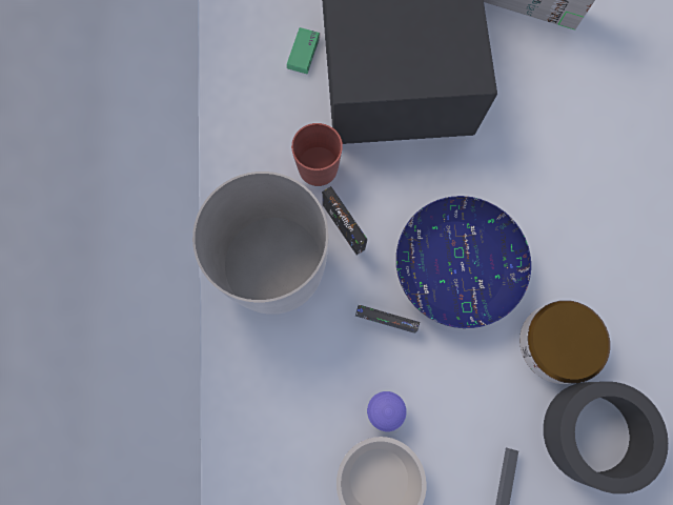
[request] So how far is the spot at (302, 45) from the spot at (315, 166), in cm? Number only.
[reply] 15
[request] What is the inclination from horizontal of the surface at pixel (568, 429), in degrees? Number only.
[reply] 0
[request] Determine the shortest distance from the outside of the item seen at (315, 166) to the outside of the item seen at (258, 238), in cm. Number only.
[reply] 4
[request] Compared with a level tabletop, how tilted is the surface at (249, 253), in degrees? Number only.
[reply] 0
